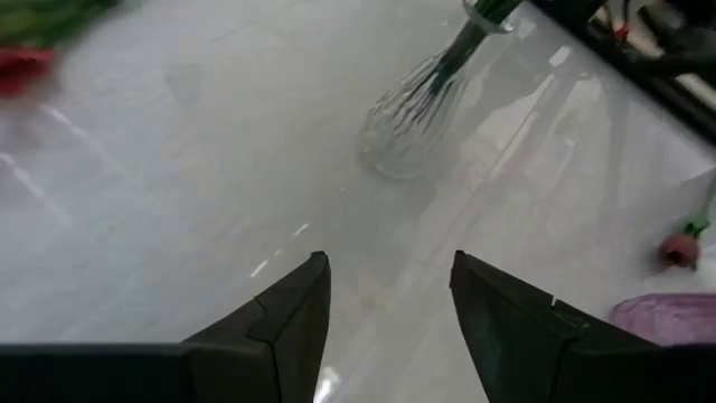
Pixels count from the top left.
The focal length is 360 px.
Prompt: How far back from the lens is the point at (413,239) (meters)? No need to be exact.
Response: 0.30 m

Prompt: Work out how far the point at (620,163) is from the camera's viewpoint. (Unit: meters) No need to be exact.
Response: 0.45 m

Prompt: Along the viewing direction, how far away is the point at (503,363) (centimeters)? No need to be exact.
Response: 8 cm

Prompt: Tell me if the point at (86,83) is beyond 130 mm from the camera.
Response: yep

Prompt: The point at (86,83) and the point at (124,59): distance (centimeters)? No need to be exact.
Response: 4 cm

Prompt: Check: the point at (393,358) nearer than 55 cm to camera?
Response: yep

